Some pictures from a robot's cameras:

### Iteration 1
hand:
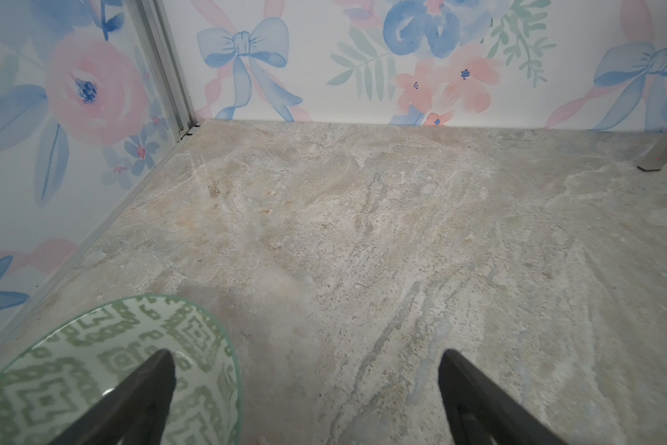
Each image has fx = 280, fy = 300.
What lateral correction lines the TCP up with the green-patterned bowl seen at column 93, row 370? Left 0.116 m.

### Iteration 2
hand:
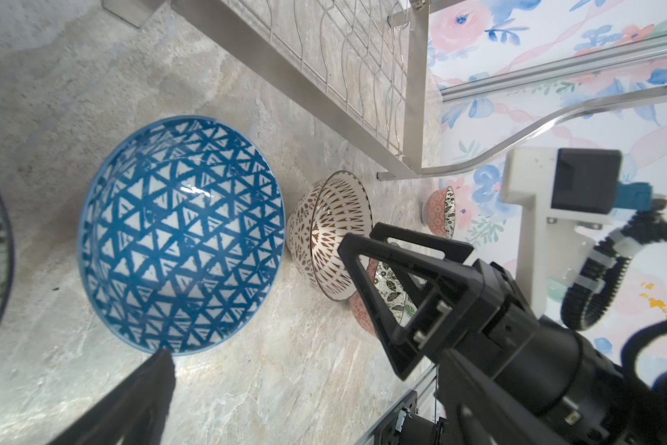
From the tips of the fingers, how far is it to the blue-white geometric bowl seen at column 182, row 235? About 0.132 m.

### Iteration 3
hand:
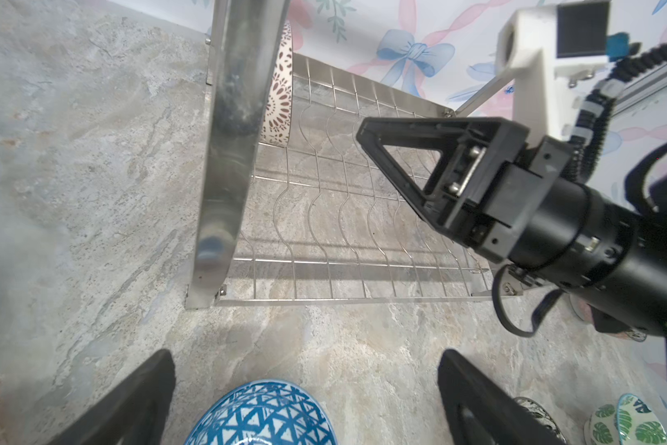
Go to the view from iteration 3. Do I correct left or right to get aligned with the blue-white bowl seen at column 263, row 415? Left.
